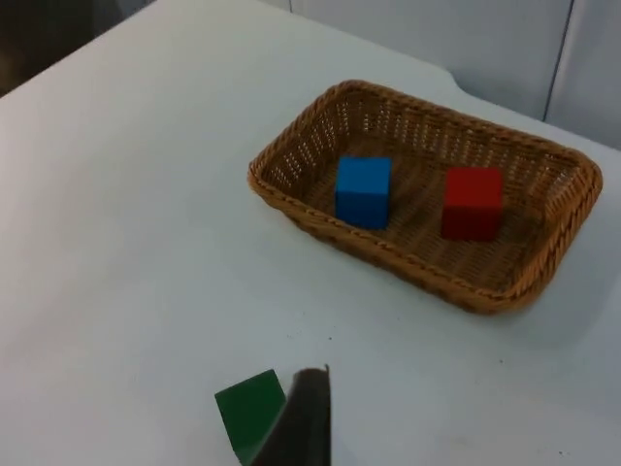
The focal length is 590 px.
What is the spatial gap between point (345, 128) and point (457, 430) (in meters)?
0.348

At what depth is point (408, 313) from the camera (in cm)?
53.6

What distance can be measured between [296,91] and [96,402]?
44.7cm

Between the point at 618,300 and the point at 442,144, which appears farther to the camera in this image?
the point at 442,144

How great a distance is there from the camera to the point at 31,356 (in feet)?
1.803

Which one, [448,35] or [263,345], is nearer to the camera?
[263,345]

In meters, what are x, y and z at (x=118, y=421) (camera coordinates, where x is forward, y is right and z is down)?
(0.499, -0.159, 0.144)

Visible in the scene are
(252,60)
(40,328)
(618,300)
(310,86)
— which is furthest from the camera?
(252,60)

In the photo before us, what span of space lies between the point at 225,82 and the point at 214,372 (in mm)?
428

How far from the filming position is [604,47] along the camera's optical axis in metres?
0.597

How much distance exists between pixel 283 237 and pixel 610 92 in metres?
0.375

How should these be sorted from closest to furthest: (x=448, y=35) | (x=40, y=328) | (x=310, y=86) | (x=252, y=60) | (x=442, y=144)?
(x=40, y=328)
(x=442, y=144)
(x=448, y=35)
(x=310, y=86)
(x=252, y=60)

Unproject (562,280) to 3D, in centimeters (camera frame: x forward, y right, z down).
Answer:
(54.0, 22.9, 2.7)

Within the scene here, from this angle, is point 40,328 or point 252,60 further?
point 252,60

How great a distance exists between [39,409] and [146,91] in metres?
0.447

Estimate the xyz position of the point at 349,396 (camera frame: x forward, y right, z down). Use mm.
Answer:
(491, 34, 122)

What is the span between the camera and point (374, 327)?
0.530m

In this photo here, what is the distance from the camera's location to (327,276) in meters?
0.572

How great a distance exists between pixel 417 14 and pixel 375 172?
277 millimetres

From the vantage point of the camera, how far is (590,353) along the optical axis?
493 millimetres

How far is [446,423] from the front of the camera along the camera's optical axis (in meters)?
0.468

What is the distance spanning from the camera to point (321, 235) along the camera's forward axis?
0.581 metres

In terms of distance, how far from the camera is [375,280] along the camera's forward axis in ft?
1.844
